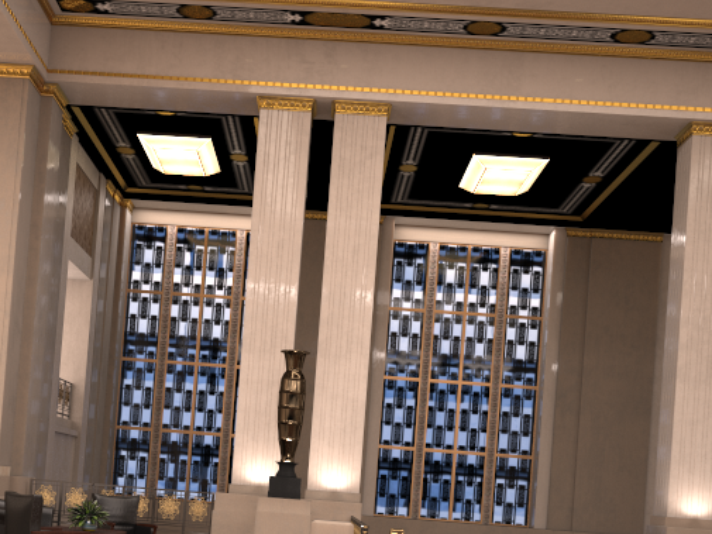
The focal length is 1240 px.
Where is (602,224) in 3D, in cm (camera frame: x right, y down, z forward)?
(450, -73, 2360)

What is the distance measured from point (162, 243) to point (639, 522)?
34.4 ft

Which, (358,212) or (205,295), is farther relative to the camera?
(205,295)

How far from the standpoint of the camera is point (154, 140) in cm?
1990

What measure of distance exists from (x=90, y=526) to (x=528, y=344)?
12702 millimetres

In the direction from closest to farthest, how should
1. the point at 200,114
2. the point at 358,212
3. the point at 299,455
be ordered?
the point at 358,212, the point at 200,114, the point at 299,455

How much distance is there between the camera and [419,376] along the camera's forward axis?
24.1 metres

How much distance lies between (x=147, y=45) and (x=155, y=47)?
0.12m

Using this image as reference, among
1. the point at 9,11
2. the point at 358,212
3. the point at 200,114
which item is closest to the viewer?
the point at 9,11

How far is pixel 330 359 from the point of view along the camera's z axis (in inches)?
658

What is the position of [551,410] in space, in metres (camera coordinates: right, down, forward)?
(3.66, 2.70, 23.47)

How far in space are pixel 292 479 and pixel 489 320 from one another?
1005cm

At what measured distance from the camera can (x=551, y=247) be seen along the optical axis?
24172 mm

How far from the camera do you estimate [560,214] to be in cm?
2370

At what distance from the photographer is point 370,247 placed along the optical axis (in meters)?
17.0

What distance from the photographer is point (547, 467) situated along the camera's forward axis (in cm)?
2328

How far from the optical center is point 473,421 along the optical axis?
2396cm

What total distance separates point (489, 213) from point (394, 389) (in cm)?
375

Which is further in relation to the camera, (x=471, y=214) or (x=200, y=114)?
(x=471, y=214)

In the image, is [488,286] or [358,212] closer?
[358,212]

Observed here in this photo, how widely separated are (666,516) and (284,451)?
5.27 meters

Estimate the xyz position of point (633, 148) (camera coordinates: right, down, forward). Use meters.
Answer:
(4.09, -1.70, 19.31)

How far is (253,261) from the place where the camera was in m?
16.9
